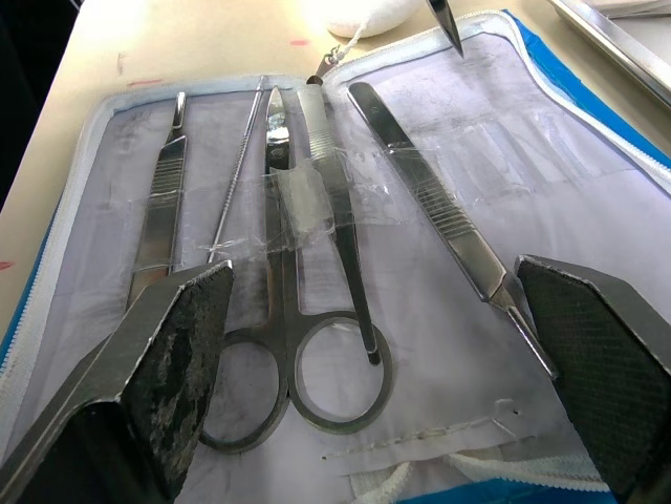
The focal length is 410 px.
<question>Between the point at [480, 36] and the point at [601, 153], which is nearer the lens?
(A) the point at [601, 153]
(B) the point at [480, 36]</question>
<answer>A</answer>
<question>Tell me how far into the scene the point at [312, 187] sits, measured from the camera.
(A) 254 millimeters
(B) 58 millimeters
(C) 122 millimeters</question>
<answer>C</answer>
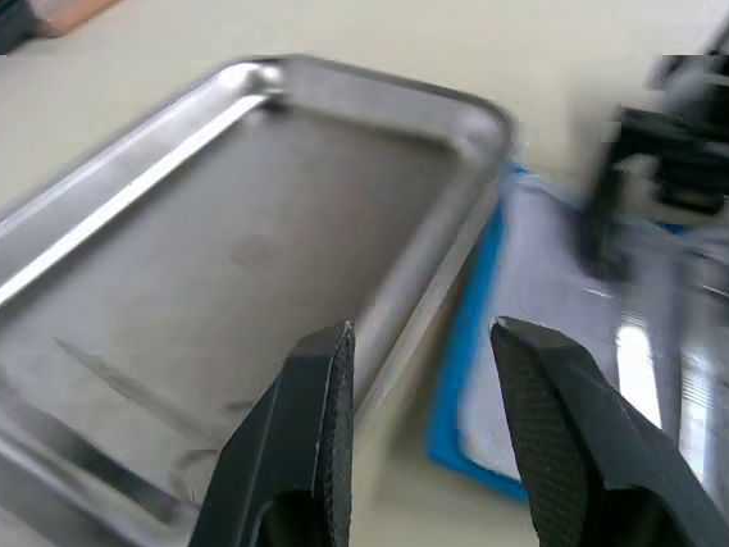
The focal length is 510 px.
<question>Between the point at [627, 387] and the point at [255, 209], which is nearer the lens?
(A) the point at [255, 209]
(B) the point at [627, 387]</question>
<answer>B</answer>
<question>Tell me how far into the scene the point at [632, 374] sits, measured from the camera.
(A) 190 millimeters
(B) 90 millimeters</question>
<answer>A</answer>
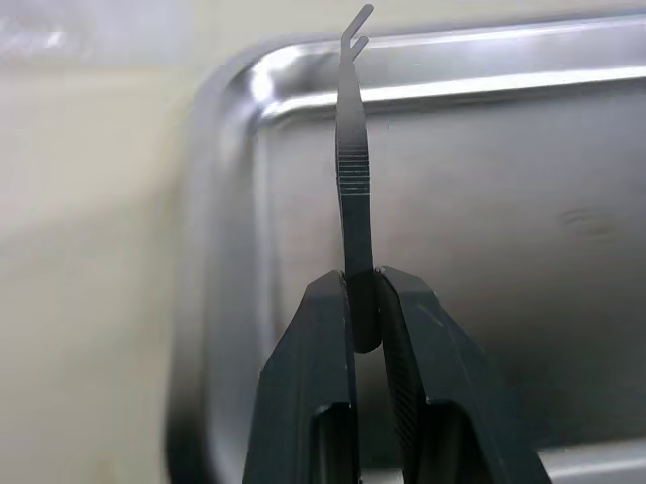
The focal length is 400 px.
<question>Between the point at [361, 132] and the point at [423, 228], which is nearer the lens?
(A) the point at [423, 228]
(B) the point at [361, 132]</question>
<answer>B</answer>
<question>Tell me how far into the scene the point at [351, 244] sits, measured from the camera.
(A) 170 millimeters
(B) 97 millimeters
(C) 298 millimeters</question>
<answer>B</answer>
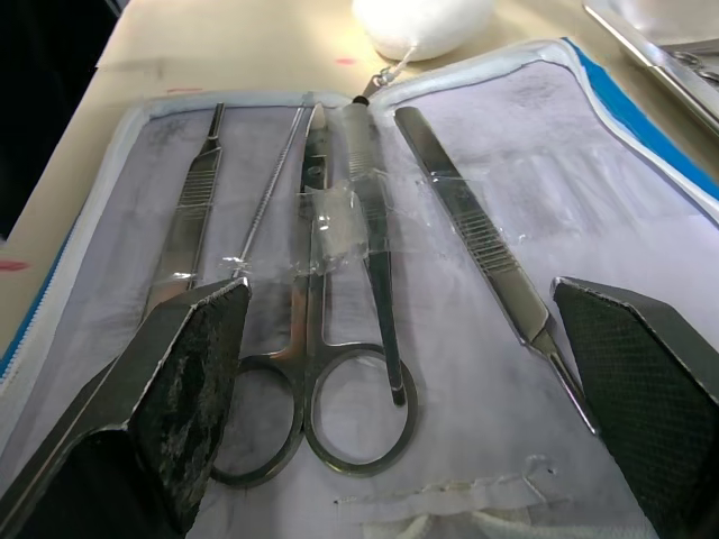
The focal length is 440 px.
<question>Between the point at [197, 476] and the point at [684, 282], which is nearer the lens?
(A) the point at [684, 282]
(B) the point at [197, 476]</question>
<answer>B</answer>
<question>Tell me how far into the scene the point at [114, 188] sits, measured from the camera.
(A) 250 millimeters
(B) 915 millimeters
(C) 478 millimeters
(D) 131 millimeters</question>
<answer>D</answer>
